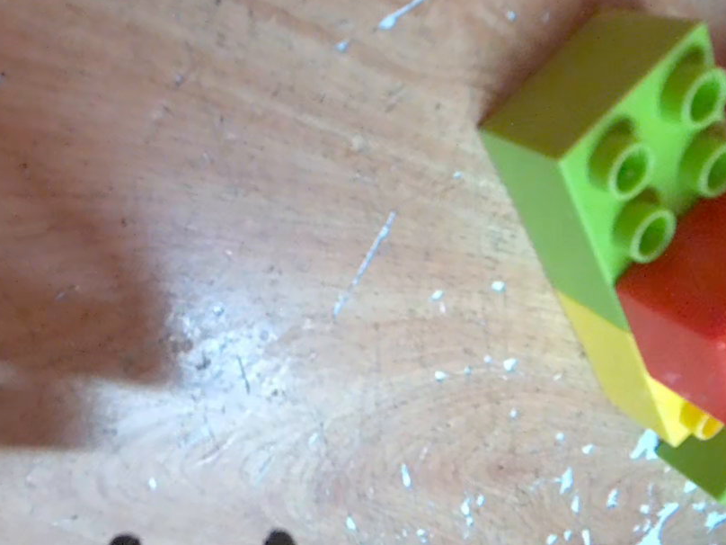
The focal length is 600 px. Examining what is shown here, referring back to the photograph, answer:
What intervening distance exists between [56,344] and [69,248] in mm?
16

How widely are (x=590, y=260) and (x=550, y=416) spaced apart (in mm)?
62

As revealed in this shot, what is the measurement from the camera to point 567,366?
0.174 metres

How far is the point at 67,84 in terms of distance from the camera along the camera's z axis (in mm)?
76

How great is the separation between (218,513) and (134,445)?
0.093ft

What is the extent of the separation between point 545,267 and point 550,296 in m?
0.010

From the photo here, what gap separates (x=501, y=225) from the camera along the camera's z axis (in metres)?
0.138

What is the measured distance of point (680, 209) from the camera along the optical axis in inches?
5.26

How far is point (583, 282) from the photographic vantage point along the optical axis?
140mm

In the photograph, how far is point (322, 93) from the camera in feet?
0.330

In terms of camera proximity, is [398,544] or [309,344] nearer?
[309,344]

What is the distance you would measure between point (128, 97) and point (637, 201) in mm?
91

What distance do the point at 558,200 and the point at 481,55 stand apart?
0.028 metres

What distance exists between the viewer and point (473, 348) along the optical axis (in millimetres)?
151

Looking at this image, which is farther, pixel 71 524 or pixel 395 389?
pixel 395 389

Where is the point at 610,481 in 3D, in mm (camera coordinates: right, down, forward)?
(69, 58, 213)

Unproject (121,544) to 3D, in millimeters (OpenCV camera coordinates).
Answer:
(-36, 38, 86)

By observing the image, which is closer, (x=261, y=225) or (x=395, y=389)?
(x=261, y=225)

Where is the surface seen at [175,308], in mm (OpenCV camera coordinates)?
(-33, 6, 102)

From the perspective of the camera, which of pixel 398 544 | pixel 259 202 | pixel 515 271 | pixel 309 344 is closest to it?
pixel 259 202

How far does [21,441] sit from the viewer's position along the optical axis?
0.312 ft

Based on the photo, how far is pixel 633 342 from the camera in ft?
0.480

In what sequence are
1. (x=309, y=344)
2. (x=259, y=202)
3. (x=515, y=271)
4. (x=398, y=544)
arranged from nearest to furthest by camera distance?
(x=259, y=202), (x=309, y=344), (x=515, y=271), (x=398, y=544)
